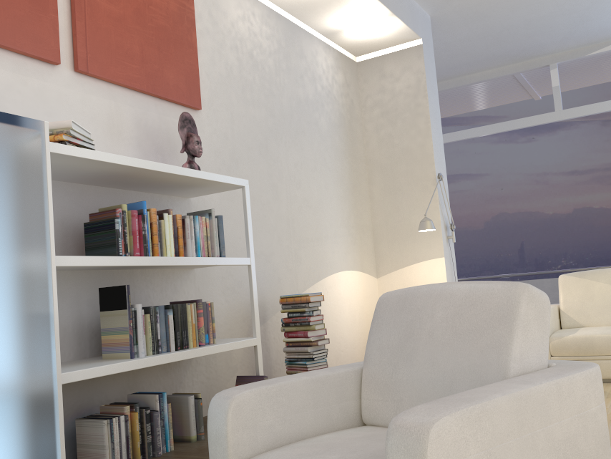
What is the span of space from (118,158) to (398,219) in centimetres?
384

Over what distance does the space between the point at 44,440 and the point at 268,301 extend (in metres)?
2.59

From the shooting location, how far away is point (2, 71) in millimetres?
2936

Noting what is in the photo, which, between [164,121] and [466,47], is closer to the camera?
[164,121]

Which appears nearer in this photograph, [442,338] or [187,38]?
[442,338]

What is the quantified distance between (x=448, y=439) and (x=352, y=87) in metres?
5.35

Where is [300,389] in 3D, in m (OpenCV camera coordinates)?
(-0.02, 0.54, 2.14)

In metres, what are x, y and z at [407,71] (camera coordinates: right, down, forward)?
(1.01, -1.55, 6.31)

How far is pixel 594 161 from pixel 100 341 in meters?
12.8

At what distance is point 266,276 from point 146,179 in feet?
5.20

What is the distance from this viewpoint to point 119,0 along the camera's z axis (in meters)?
3.61

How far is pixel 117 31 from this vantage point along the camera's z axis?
3571mm

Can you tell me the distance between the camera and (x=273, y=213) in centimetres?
483

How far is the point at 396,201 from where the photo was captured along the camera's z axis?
6.31m

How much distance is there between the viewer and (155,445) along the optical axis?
9.60ft

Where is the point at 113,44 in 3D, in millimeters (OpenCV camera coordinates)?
(-1068, -1030, 3529)

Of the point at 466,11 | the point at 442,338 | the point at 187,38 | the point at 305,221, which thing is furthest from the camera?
the point at 466,11

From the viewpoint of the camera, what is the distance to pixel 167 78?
3897 mm

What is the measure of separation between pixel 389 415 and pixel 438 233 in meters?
4.09

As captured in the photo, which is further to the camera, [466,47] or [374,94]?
[466,47]

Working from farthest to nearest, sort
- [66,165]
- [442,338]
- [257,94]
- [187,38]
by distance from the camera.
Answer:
1. [257,94]
2. [187,38]
3. [66,165]
4. [442,338]

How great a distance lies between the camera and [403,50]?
6.34 m

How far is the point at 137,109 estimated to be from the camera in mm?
3681
